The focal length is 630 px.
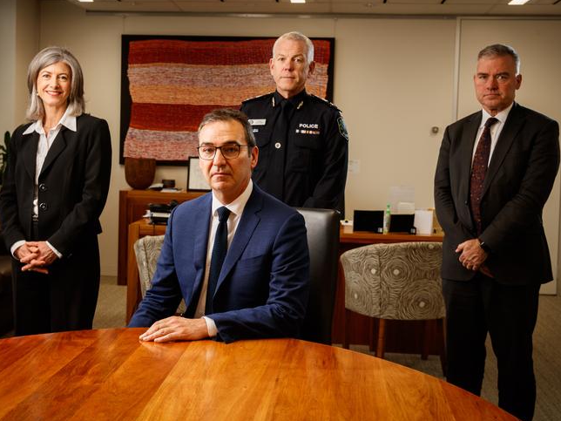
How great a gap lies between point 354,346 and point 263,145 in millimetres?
1782

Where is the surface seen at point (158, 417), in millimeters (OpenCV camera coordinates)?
(-216, 366, 1108)

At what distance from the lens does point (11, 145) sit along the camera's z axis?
2.76m

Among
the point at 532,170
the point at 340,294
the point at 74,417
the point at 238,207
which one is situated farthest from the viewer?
the point at 340,294

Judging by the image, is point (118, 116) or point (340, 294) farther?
point (118, 116)

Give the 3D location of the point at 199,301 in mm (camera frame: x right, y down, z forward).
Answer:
(-241, 271, 1878)

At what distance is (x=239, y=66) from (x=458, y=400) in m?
5.37

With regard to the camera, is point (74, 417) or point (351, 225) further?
point (351, 225)

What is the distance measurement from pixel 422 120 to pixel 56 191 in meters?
4.37

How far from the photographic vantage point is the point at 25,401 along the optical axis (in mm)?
1163

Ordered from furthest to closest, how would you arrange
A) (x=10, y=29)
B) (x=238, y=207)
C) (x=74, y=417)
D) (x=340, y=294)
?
1. (x=10, y=29)
2. (x=340, y=294)
3. (x=238, y=207)
4. (x=74, y=417)

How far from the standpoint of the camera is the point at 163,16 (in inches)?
248

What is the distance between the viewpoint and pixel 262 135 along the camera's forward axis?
3022 millimetres

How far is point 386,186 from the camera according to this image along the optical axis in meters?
6.29

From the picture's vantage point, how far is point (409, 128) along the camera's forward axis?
6.25 m

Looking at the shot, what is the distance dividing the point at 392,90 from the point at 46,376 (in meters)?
5.42

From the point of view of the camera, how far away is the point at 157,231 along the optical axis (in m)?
4.04

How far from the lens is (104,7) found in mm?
6206

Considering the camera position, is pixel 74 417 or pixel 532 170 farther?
pixel 532 170

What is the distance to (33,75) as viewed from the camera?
264 cm

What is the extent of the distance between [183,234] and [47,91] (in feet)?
3.72

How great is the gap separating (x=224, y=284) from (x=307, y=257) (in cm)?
26

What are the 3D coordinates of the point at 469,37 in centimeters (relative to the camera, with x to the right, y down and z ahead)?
(184, -169, 612)
